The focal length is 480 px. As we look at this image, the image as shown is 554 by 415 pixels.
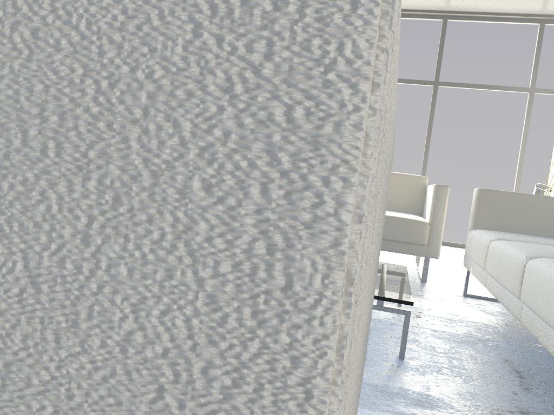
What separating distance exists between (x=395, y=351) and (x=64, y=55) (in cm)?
154

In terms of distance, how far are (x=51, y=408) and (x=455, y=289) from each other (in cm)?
284

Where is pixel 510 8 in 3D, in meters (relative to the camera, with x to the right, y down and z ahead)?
(2.36, -2.01, 4.84)

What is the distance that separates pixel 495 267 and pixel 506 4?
3978mm

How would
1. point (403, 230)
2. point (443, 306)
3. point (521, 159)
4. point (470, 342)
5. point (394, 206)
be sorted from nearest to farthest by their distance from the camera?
point (470, 342), point (443, 306), point (403, 230), point (394, 206), point (521, 159)

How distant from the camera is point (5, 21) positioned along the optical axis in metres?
0.18

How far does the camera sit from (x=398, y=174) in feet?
11.3

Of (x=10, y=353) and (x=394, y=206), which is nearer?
(x=10, y=353)

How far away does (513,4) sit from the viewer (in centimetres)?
474

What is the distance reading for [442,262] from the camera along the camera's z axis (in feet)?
12.7

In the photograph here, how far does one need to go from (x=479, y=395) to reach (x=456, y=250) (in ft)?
12.6

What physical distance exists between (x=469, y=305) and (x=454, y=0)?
3.63m

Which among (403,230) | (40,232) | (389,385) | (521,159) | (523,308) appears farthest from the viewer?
(521,159)

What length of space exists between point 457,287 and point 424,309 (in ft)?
2.47

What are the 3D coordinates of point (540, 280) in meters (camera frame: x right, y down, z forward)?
(0.71, 0.20, 1.29)

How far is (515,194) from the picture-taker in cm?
252

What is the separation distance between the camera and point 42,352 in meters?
0.18

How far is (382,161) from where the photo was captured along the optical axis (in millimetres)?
218

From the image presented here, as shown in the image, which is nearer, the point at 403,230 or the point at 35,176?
the point at 35,176

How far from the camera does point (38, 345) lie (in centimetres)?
18

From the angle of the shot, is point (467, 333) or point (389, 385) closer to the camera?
point (389, 385)

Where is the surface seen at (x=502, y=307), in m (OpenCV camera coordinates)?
(1.15, 0.51, 2.44)

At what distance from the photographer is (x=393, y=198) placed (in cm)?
345
